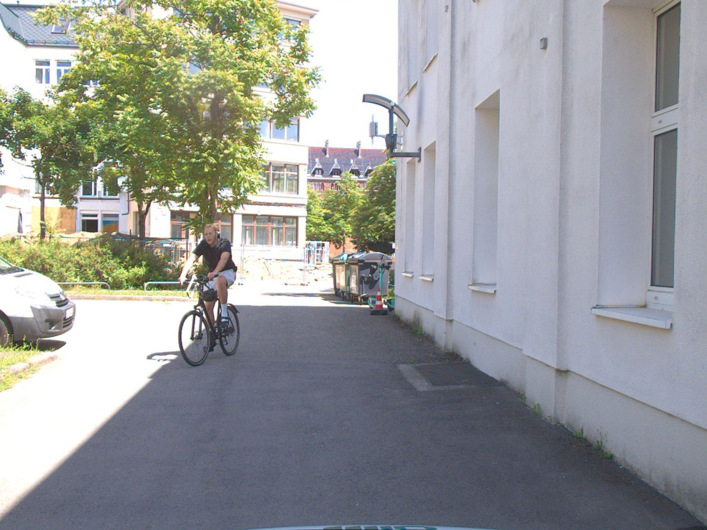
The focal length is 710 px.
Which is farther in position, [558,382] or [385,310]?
[385,310]

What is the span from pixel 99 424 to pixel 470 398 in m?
3.63

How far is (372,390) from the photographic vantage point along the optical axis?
25.7 ft

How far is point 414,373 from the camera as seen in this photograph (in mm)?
8957

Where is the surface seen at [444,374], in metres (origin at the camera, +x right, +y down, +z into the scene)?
(1.12, 1.28, 8.77)

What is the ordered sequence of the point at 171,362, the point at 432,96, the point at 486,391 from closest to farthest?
the point at 486,391 < the point at 171,362 < the point at 432,96

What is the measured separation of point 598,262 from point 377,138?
34.9ft

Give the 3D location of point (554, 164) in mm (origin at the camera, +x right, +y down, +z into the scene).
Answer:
(1800, -855, 6422)

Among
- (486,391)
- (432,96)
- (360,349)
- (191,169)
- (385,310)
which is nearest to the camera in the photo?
(486,391)

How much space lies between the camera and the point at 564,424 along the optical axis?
20.2 feet

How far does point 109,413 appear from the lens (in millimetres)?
6771

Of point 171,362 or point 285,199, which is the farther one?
point 285,199

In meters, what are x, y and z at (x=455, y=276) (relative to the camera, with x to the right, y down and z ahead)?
(1.52, 0.16, 10.62)

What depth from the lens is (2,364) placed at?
8.47 m

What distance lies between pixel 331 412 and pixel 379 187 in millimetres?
66622

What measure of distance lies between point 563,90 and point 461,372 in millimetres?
3848

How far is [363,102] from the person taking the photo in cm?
1380

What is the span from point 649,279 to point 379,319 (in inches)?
411

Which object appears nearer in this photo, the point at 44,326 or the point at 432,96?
the point at 44,326

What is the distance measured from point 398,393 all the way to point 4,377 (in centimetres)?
444

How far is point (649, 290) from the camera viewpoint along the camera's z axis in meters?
5.62

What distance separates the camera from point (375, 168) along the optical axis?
73325mm

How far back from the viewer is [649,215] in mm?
5626
